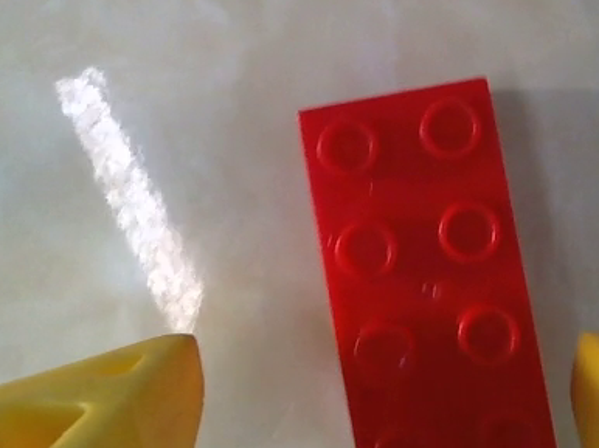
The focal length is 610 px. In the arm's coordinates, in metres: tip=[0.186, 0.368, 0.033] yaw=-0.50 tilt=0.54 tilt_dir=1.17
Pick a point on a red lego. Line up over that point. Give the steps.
Red lego: pixel (429, 284)
Spot straight below the gripper: (389, 364)
Gap right in the picture ~ 0.006 m
Gap up in the picture ~ 0.012 m
Picture right, in the arm's axes = (cos(yaw), sin(yaw)) = (cos(-0.50), sin(-0.50)) = (0.878, -0.479)
Picture up, in the arm's axes = (-sin(yaw), cos(yaw)) = (0.479, 0.878)
Move = gap right * picture right + gap up * picture up = 0.006 * (0.878, -0.479) + 0.012 * (0.479, 0.878) = (0.011, 0.008) m
Target = tip + move = (0.186, 0.368) + (0.011, 0.008) = (0.197, 0.376) m
Length of the move = sqrt(0.011**2 + 0.008**2) = 0.014 m
Lined up to begin with (within 0.02 m)? 0.014 < 0.02, so yes
